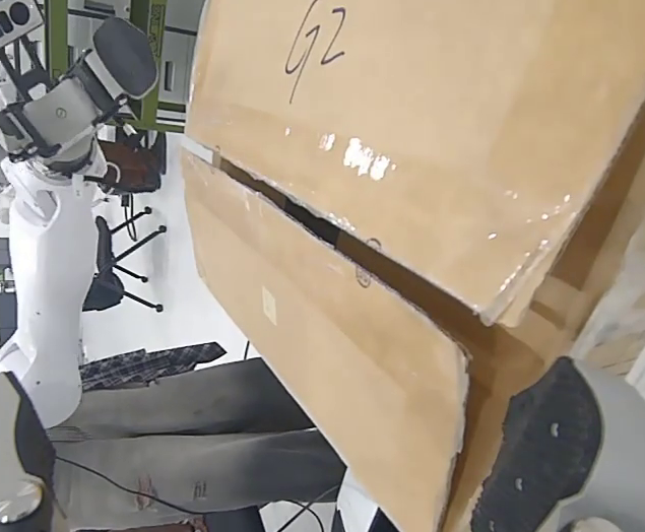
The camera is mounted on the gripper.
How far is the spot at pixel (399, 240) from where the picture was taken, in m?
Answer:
0.175 metres
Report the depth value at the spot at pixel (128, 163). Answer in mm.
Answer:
2786 millimetres
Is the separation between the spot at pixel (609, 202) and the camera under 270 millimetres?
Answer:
yes
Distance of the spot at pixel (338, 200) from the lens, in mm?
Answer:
208 millimetres
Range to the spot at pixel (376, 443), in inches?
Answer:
8.3 inches
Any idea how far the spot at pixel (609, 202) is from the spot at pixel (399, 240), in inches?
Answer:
2.5 inches
